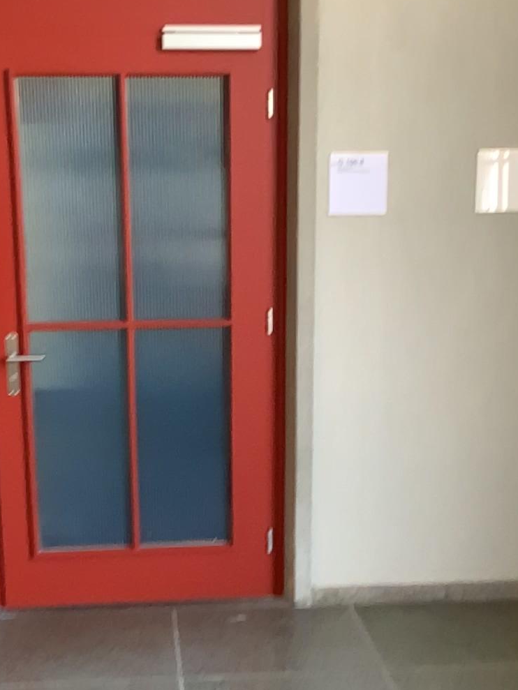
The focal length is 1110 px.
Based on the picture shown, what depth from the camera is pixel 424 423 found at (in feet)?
14.0

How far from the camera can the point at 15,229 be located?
4050mm

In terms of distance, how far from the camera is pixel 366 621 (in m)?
4.14

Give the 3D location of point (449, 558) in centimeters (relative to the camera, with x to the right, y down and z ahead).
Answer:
(76, 84, 436)

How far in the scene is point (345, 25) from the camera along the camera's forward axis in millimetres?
4028

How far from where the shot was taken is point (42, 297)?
4107mm

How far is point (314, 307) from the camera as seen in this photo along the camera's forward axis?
4.13m

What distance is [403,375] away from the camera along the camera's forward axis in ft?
13.9

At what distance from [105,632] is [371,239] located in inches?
68.7

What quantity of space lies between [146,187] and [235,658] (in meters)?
1.72

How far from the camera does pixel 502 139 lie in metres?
4.15

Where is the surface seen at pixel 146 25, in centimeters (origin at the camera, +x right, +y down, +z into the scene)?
(-40, -112, 402)

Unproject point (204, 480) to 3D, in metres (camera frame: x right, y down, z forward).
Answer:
(-0.21, 0.52, 4.27)

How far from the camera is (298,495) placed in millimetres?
4218
